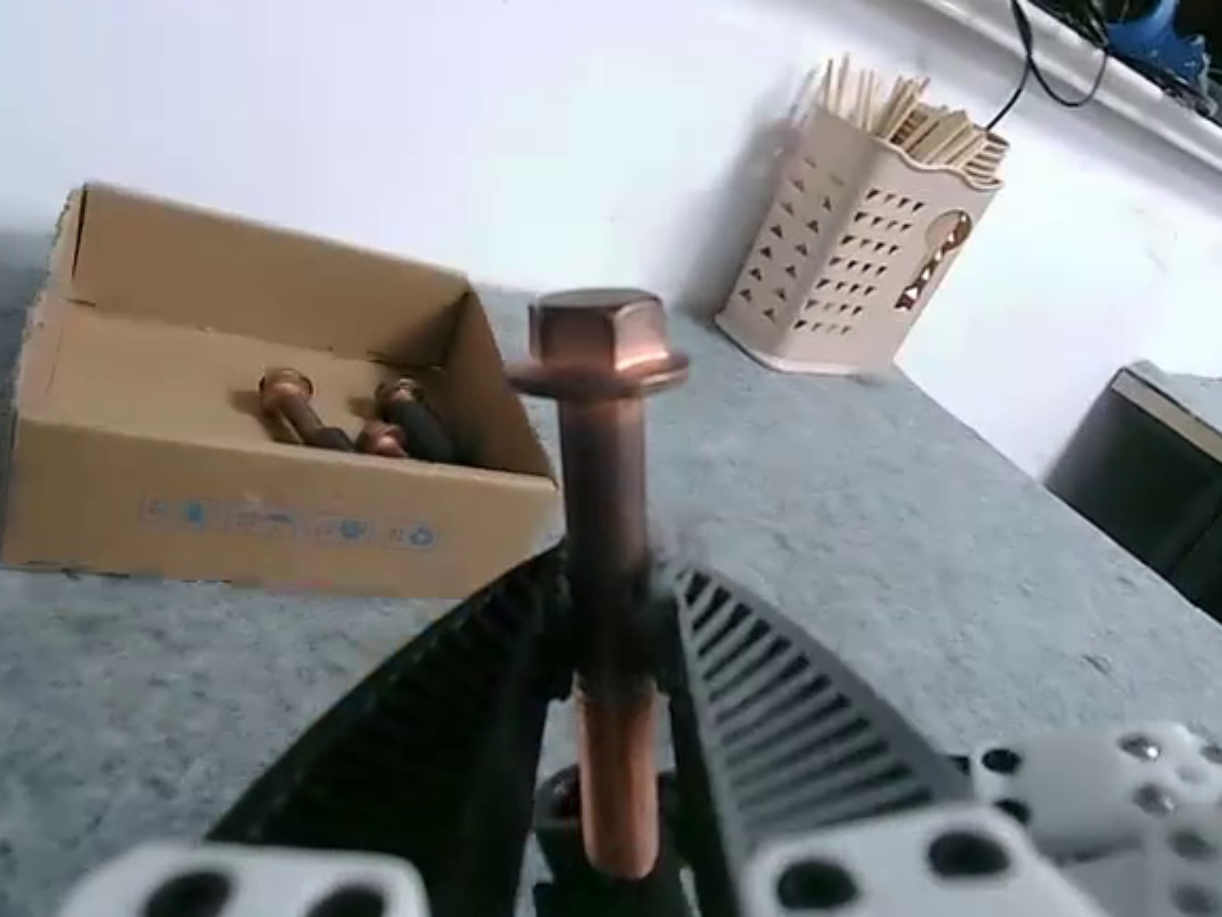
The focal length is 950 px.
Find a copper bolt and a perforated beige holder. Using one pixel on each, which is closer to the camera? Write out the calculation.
Copper bolt: pixel (598, 598), depth ≈ 11.4 cm
Perforated beige holder: pixel (858, 248), depth ≈ 60.8 cm
Comparison: 11.4 < 60.8
Answer: copper bolt
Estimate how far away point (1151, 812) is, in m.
0.12
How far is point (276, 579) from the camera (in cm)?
29.4
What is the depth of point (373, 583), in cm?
30.9
